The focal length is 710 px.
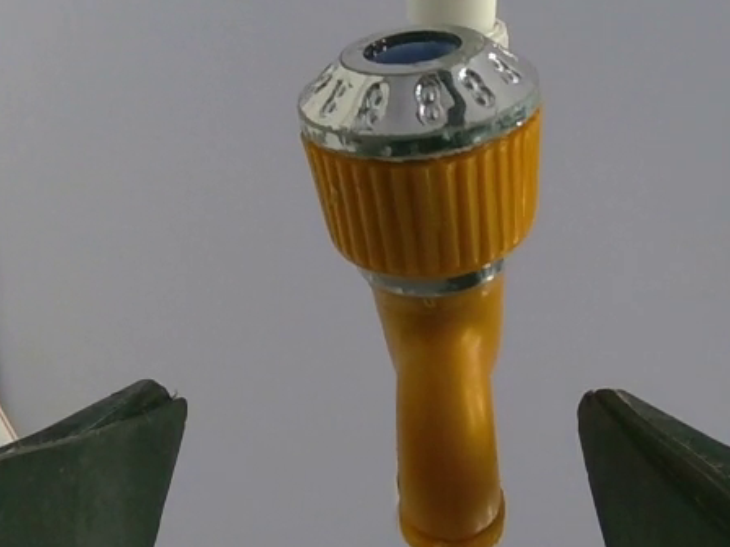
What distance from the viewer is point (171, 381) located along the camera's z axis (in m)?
0.614

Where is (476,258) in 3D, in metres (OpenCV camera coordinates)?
(0.017, -0.002, 0.107)

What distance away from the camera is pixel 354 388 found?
1.991 feet

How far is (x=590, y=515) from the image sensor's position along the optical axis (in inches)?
23.67

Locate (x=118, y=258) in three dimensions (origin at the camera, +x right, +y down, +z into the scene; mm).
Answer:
(-202, -12, 584)

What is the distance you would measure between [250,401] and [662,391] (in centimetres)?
34.7

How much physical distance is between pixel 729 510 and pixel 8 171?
597mm

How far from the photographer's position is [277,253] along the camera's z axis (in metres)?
0.577

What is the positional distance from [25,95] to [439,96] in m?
0.540

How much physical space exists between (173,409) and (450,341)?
0.200 ft

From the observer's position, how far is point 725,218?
1.671 feet

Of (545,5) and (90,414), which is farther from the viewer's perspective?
(545,5)

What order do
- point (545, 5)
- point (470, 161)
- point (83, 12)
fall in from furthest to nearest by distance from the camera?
point (83, 12) → point (545, 5) → point (470, 161)

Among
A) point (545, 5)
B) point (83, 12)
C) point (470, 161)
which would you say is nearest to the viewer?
point (470, 161)

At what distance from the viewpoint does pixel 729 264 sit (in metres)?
0.520

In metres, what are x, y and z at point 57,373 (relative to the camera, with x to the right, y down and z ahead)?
(-0.267, 0.088, 0.617)

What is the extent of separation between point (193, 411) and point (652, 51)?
465mm

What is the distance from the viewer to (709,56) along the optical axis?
18.74 inches

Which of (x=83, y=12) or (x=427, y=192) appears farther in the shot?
(x=83, y=12)

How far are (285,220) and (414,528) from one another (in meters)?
0.461

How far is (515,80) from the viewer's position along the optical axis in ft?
0.341

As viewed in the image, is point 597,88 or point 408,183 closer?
point 408,183

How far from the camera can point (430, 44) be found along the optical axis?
112 millimetres
